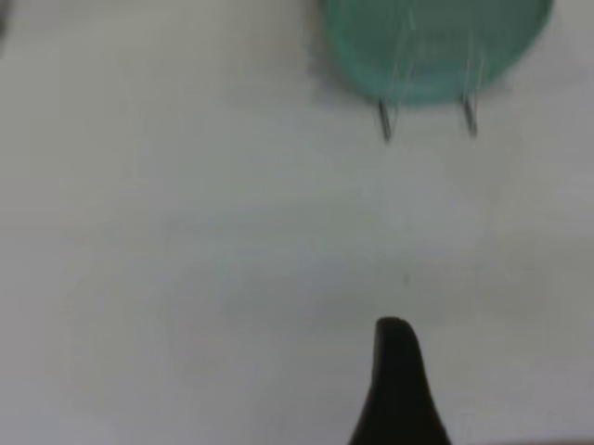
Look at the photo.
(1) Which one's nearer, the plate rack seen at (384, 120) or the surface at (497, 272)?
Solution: surface at (497, 272)
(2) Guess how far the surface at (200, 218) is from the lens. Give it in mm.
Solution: 526
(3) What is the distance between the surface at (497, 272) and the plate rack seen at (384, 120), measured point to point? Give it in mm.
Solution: 190
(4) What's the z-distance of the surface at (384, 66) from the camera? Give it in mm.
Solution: 549
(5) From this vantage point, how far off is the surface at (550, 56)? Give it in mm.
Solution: 604
